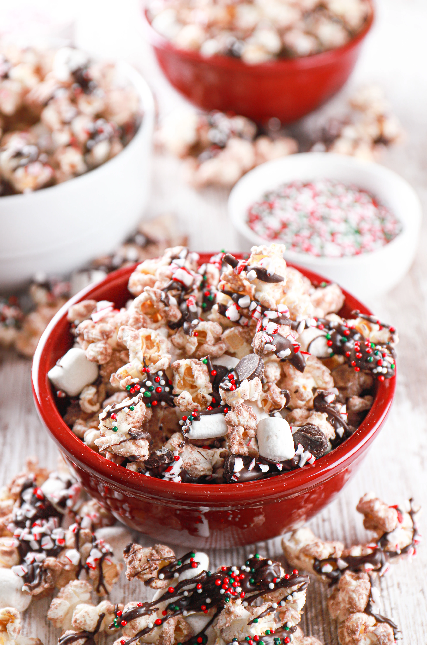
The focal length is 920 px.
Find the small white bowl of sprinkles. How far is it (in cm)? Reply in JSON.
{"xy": [333, 218], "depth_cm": 44.4}
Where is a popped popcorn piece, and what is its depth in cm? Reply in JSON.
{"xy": [305, 382], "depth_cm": 31.8}
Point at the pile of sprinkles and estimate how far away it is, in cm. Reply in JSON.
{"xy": [323, 219], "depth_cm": 44.4}
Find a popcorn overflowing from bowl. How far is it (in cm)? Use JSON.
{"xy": [221, 370], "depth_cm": 31.4}
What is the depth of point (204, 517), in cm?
30.9
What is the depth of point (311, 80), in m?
0.488
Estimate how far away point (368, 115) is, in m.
0.512
